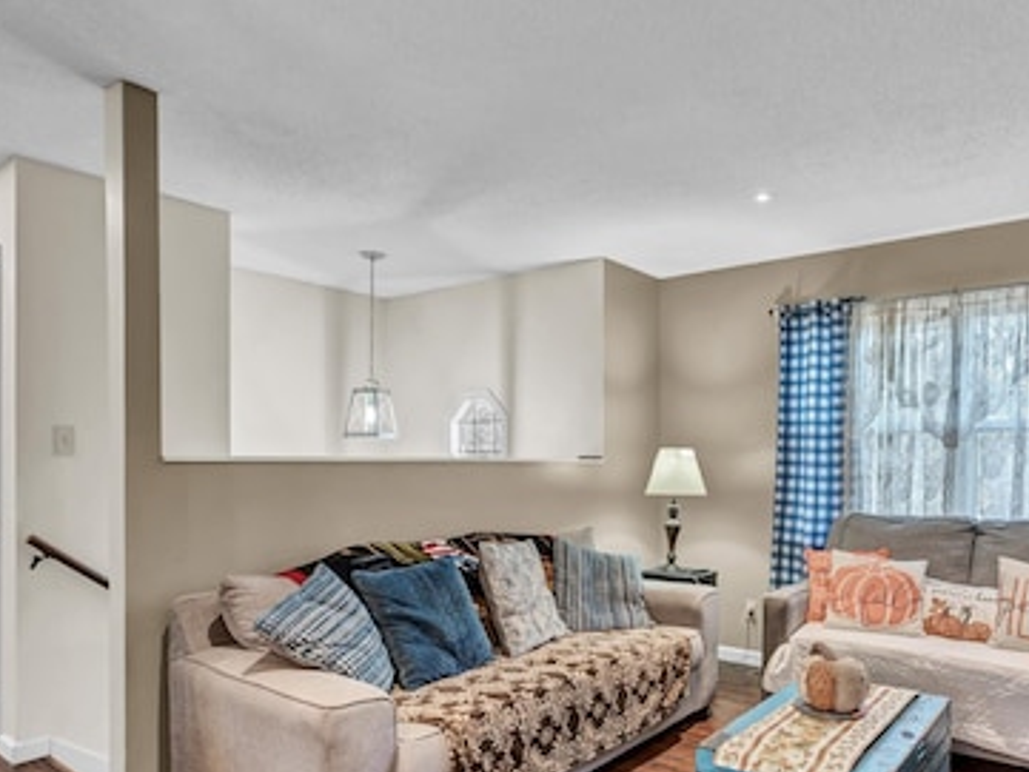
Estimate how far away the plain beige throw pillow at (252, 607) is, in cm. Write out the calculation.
Opposite edges: (218, 589), (298, 589)
Physical size ≈ 26.4 cm
Size in the image = 298 - 218 = 80 px
Focal length ≈ 770 px
Depth = focal length × physical size / size in the image = 770 × 26.4 / 80 = 254.1 cm
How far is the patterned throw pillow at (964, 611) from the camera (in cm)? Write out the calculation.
Opposite edges: (922, 610), (997, 610)
Physical size ≈ 31.8 cm
Size in the image = 997 - 922 = 75 px
Depth = focal length × physical size / size in the image = 770 × 31.8 / 75 = 326.5 cm
